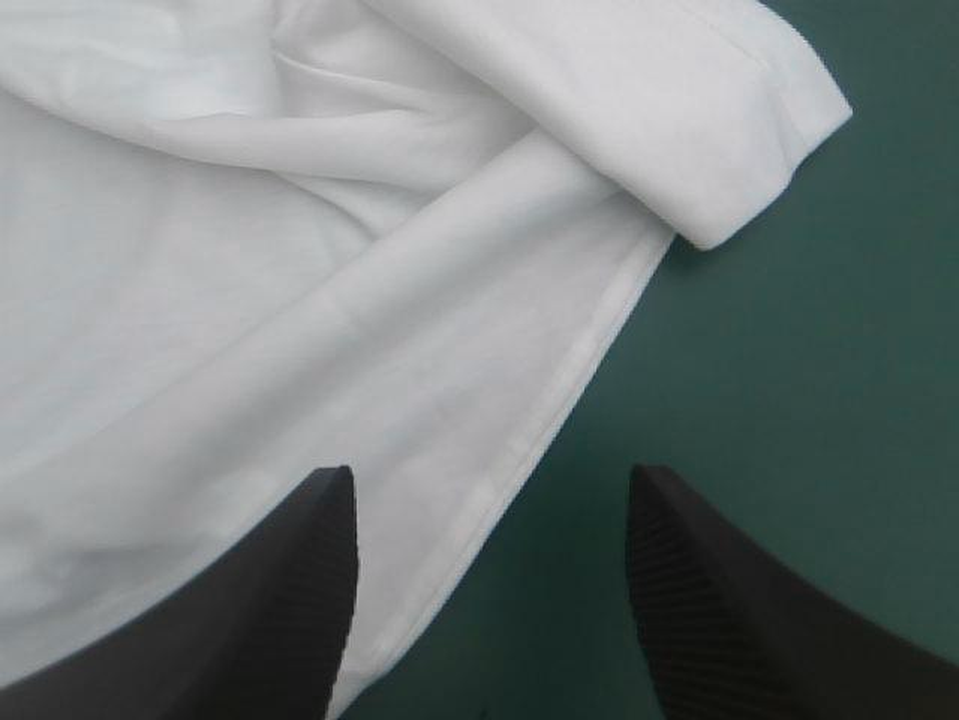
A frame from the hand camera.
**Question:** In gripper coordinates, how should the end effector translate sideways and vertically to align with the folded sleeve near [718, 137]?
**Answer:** 68 mm to the right and 48 mm up.

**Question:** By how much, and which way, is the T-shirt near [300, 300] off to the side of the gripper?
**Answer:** 59 mm to the left.

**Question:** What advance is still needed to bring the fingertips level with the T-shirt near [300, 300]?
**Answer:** ~123 mm.

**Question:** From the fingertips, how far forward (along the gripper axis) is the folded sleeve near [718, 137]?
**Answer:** ~117 mm.

